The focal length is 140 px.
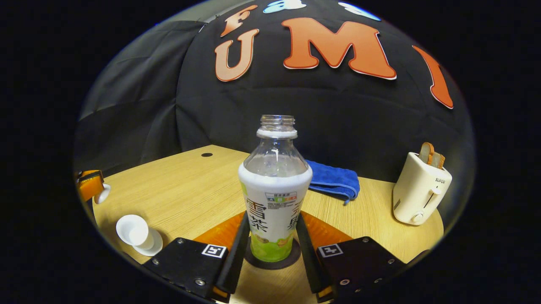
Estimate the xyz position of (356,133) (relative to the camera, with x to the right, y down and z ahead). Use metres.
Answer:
(0.259, -0.075, 0.350)

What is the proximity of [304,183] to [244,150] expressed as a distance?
0.54m

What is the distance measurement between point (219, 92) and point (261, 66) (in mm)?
265

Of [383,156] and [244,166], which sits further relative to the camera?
[383,156]

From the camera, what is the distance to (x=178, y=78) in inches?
25.92

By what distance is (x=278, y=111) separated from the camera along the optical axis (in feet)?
1.51

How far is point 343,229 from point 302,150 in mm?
326

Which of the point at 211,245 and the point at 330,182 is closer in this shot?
the point at 211,245

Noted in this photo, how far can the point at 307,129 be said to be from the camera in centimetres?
42.8

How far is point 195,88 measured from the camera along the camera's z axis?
63.9 cm

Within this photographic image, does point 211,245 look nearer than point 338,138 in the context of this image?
Yes

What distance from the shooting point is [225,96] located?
0.54 m

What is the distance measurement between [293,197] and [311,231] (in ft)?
0.15

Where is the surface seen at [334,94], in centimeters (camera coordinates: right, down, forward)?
(18.8, -20.5, 33.6)

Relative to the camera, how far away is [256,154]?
9.8 cm

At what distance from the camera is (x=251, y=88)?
1.512ft

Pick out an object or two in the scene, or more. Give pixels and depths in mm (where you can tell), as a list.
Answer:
- water bottle (275,199)
- bench (186,190): 310 mm
- folded blue cloth (334,179): 328 mm
- cream toaster (418,194)
- dark coaster (291,257)
- white teacup (135,232)

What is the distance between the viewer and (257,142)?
0.56m
